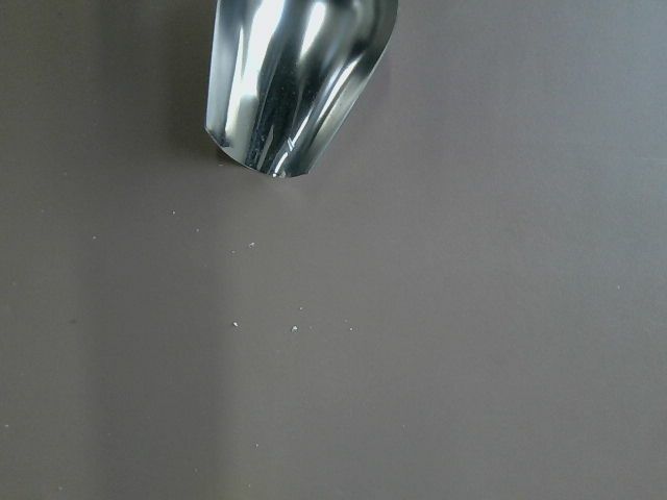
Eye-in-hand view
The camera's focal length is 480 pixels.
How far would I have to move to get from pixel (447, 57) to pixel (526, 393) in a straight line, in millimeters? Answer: Close to 232 millimeters.
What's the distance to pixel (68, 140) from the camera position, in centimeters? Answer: About 30.4 centimeters.
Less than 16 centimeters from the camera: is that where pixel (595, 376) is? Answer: no
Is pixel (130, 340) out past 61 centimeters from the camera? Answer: no
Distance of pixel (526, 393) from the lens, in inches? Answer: It's roughly 13.2 inches from the lens.
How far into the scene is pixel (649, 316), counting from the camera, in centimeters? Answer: It's roughly 33.0 centimeters from the lens.
